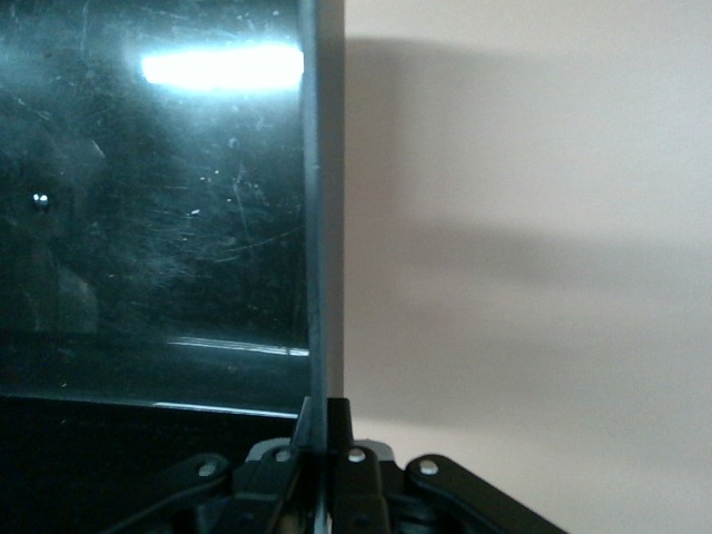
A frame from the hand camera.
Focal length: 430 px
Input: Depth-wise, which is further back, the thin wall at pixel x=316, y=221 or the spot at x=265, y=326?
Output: spot at x=265, y=326
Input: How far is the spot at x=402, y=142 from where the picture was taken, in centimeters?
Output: 27.4
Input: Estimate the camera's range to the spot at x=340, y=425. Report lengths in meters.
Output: 0.137
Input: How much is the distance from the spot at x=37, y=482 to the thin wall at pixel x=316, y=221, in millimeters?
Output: 207
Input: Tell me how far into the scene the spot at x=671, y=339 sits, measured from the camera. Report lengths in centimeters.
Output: 28.8
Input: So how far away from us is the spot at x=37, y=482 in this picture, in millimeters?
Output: 206
